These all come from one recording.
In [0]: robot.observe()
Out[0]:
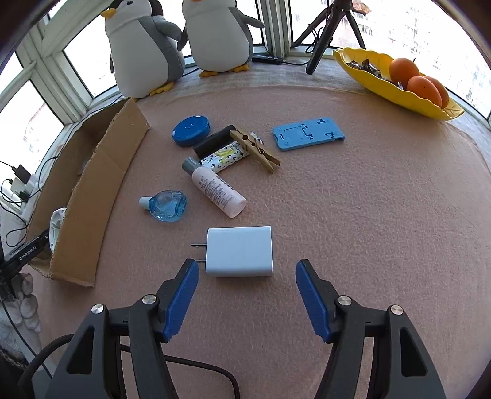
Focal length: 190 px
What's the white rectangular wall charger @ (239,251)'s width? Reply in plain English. The real width of the white rectangular wall charger @ (239,251) is roughly 0.047m.
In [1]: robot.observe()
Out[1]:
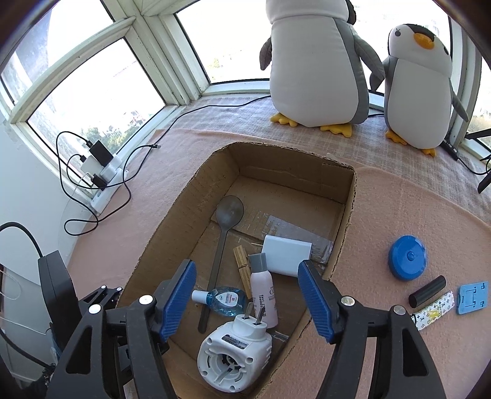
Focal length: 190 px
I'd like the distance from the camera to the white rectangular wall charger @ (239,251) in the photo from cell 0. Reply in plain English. The range from the camera to the white rectangular wall charger @ (239,251) in the photo from cell 0 is 0.127m.
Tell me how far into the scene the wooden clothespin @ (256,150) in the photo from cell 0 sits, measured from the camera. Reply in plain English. The estimated depth of the wooden clothespin @ (256,150) in the photo from cell 0 from the camera is 0.172m.
